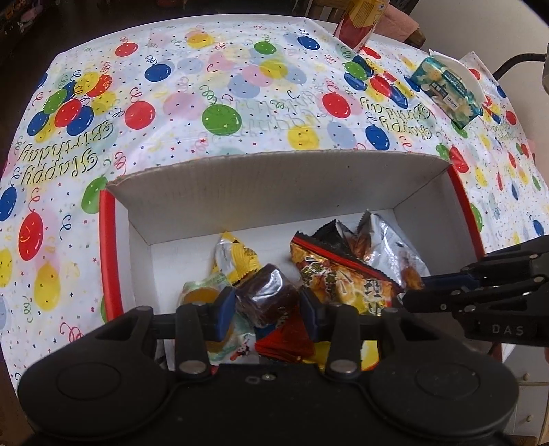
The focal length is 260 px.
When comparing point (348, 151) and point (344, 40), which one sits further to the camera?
point (344, 40)

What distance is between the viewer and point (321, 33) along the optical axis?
37.8cm

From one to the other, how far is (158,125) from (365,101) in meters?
0.307

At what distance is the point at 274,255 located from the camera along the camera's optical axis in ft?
0.778

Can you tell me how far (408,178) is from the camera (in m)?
0.209

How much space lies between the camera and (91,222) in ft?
0.678

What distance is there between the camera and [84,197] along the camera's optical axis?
0.212 m

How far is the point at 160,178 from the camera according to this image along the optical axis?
13.3 centimetres

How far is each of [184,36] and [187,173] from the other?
0.368m

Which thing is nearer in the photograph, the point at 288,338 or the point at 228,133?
the point at 288,338

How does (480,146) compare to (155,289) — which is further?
(480,146)

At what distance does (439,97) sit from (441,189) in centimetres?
35.7

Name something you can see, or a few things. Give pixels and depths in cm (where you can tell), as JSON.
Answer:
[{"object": "balloon-print tablecloth", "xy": [240, 86], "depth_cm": 29.9}, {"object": "dark brown clear-wrapped cake square", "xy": [266, 298]}]

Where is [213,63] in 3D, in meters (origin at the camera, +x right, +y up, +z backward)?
(-0.081, 0.247, -0.306)

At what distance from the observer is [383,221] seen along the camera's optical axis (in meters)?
0.237

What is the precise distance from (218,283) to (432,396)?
15.4 centimetres

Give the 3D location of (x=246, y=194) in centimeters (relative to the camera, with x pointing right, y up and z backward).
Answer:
(-1.6, 2.7, -17.7)

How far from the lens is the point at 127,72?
0.901 ft
